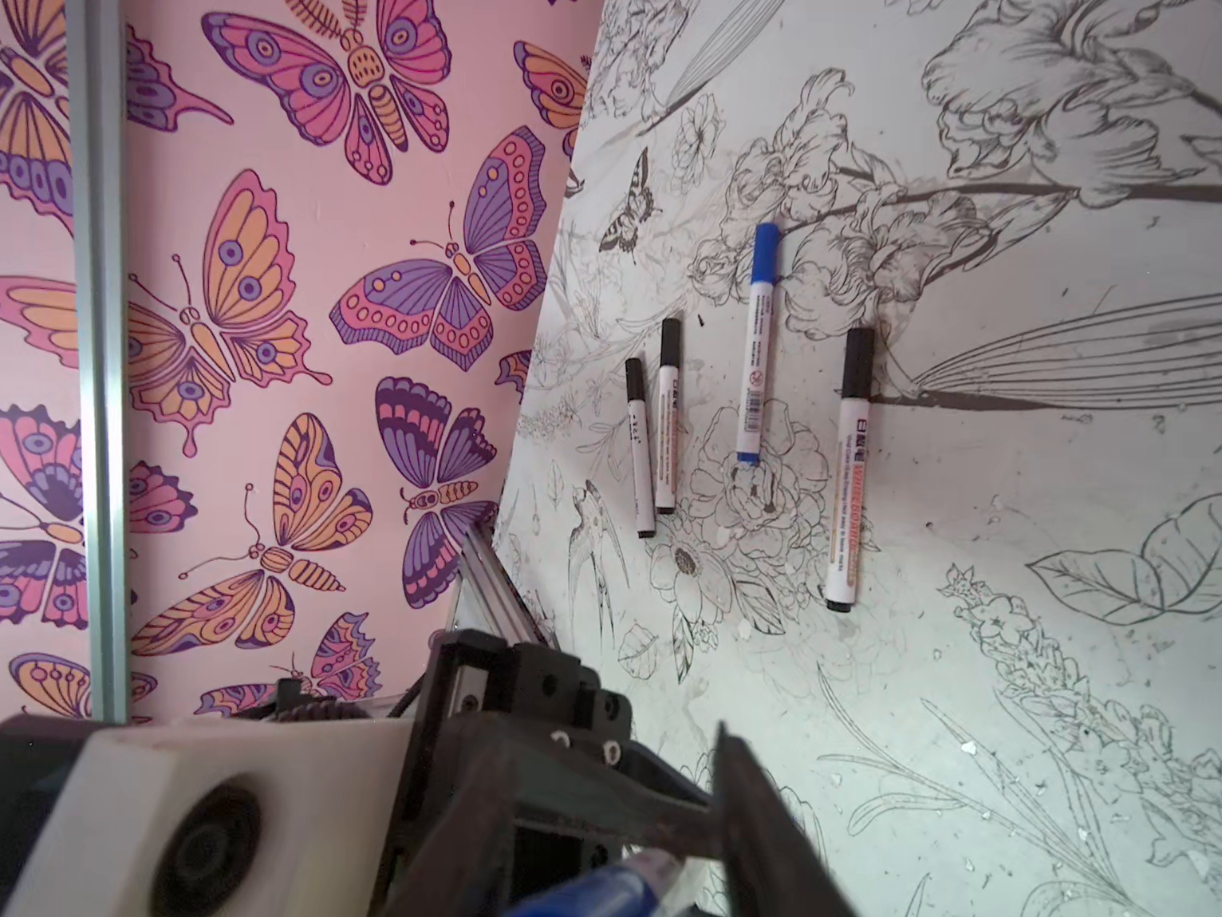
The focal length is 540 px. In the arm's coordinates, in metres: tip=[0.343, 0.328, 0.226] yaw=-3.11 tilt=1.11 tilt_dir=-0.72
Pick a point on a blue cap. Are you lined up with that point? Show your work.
Blue cap: at (766, 235)
Going straight down, the gripper lands at: (1050, 659)
Offset right in the image ≈ -0.106 m
Offset up in the image ≈ 0.222 m
Image right, in the arm's axes = (cos(yaw), sin(yaw)) = (cos(-3.11), sin(-3.11)) = (-1.000, -0.032)
Image up, in the arm's axes = (-sin(yaw), cos(yaw)) = (0.032, -1.000)
Move = offset right × image right + offset up × image up = -0.106 × (-1.000, -0.032) + 0.222 × (0.032, -1.000) = (0.113, -0.219) m
New position = tip + move = (0.343, 0.328) + (0.113, -0.219) = (0.456, 0.109) m
Distance to move = √(0.113² + (-0.219)²) = 0.246 m
Lined up (within 0.02 m)? 0.246 ≥ 0.02, so no
